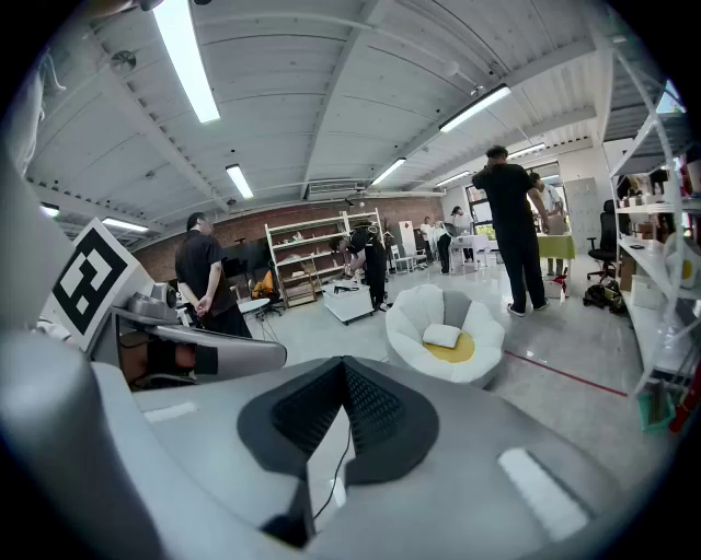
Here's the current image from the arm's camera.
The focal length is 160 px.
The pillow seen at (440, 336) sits 101.2 centimeters from the camera.
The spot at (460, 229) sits 372.6 centimeters from the camera.
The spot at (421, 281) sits 345.7 centimeters from the camera.
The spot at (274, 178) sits 308.3 centimeters from the camera.
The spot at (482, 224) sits 516.0 centimeters from the camera.
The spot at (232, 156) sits 197.1 centimeters from the camera.
